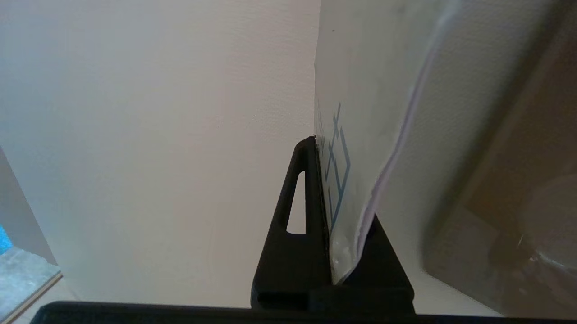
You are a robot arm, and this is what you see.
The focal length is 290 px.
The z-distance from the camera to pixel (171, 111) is 9.0 inches.
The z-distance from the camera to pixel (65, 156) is 16.9 inches.
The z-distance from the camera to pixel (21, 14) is 12.4 inches.
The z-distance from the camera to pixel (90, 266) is 24.6 inches.
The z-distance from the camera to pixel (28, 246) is 38.6 inches.
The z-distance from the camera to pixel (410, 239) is 6.0 inches.
